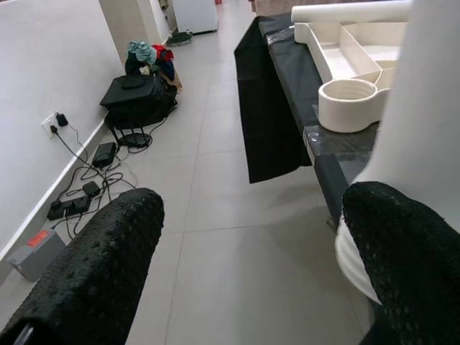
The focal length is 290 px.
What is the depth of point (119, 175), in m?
1.47
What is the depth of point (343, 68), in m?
0.48
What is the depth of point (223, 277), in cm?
94.4
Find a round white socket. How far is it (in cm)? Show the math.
Pixel: (348, 105)
Edges: (318, 106), (373, 106)
Size in the image = 373 - 318 = 55 px
Real size ~ 6.3 cm
Distance from the camera = focal length * real size / size in the image = 290 * 6.3 / 55 = 33.2 cm
